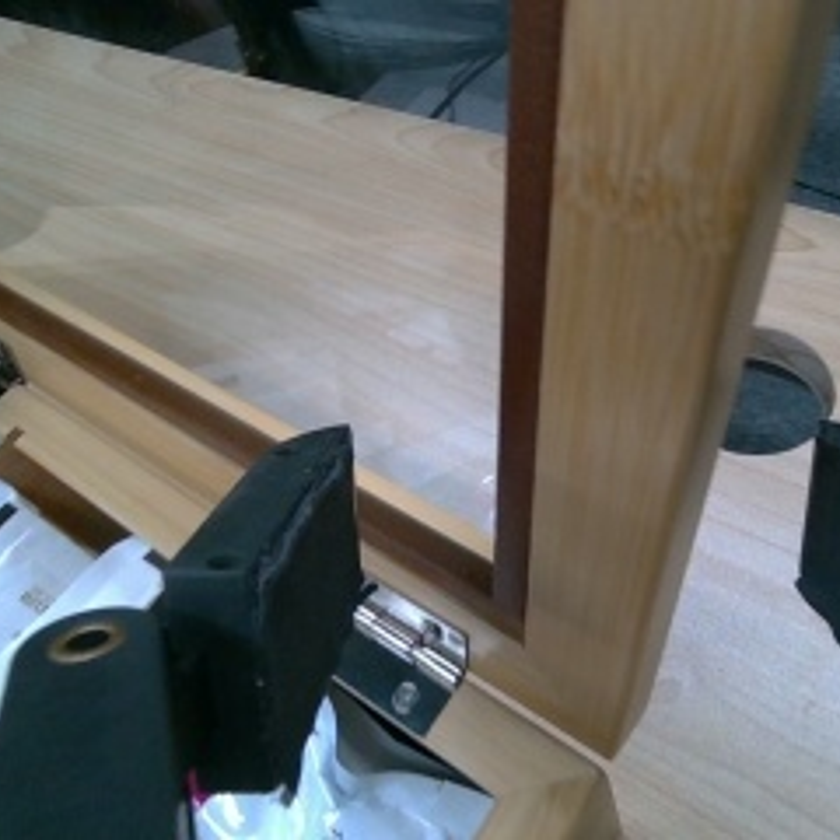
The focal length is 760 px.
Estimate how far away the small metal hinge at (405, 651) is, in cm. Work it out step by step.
Actual size ≈ 1.9 cm
Edges: (371, 704), (430, 613)
Apparent size = √((430 − 371)² + (704 − 613)²) = 108 px
Depth = focal length × actual size / apparent size = 760 × 1.9 / 108 = 13.4 cm
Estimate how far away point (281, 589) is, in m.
0.070
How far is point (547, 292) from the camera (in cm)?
7.7
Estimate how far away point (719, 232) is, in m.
0.063
